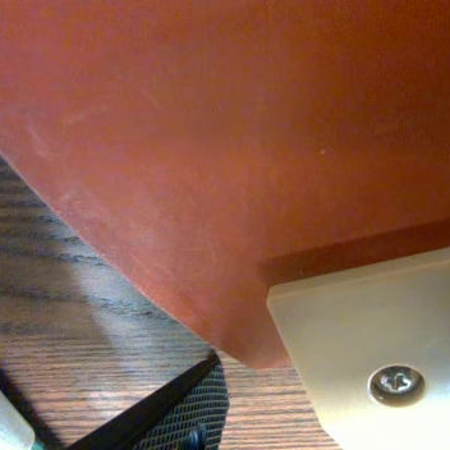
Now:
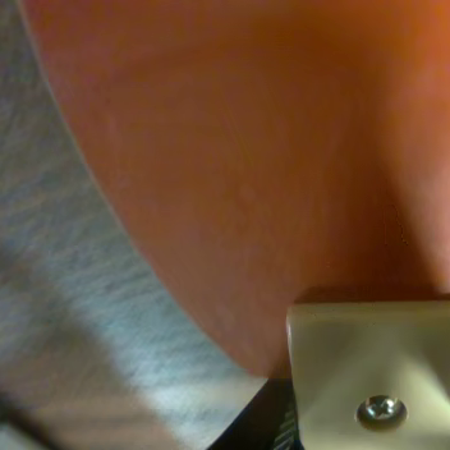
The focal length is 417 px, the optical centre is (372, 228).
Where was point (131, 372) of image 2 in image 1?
[71, 240]
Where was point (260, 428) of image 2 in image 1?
on the gripper
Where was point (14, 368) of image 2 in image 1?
out of view
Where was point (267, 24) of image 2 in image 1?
out of view
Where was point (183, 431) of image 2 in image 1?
[115, 326]
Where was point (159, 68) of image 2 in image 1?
out of view
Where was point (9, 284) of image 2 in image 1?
out of view
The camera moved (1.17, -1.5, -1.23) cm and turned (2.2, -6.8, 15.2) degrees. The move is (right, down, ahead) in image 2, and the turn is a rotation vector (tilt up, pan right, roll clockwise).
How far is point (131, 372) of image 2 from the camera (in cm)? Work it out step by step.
In image 1: (71, 240)
Lens distortion: small
Without the rotation = (71, 240) rotated by (-2.2, 6.8, -15.2) degrees = (153, 322)
Disparity in y = 322 - 372 = -50 px
Pixels from centre = 322 - 228 = 94 px
Depth = (focal length * move down - pixels from centre * move ahead) / disparity = (417 * (-1.5) - 94 * (-1.23)) / (-50) = (-625.5 - (-115.62)) / (-50) = -509.88 / (-50) = 10.2 cm
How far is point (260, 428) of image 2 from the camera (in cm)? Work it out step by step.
In image 1: it moves with the camera, so can't triangulate
Estimated depth ≈ 6.3 cm
